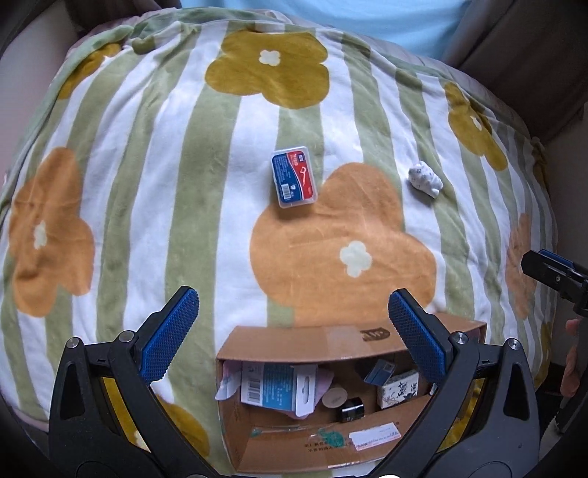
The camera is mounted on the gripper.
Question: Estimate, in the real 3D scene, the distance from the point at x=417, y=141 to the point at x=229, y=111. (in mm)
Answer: Just about 375 millimeters.

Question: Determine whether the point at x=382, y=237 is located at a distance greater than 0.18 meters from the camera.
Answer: yes

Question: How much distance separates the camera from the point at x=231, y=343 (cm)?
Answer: It's about 21.0 centimeters away.

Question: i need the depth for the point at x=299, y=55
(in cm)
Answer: That's 40.9 centimeters.

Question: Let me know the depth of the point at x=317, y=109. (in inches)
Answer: Depth: 15.1 inches.

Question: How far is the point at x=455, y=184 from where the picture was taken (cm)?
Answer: The point at x=455, y=184 sits about 38.7 centimeters away.

